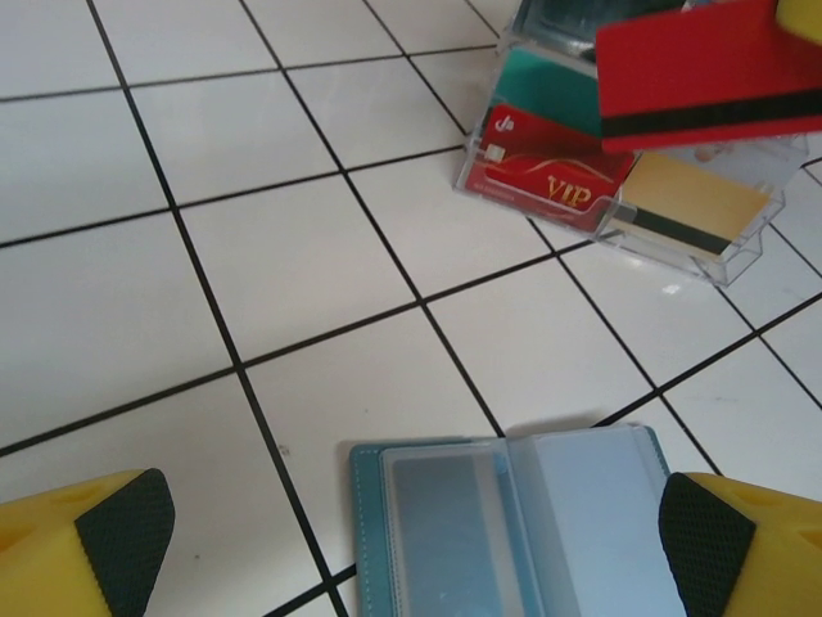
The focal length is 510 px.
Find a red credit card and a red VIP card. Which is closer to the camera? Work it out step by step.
Red credit card: pixel (712, 73), depth ≈ 19.8 cm
Red VIP card: pixel (537, 166), depth ≈ 31.2 cm
Comparison: 19.8 < 31.2
Closer to the camera: red credit card
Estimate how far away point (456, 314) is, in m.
0.276
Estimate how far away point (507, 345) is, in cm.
27.4
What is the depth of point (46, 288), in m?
0.230
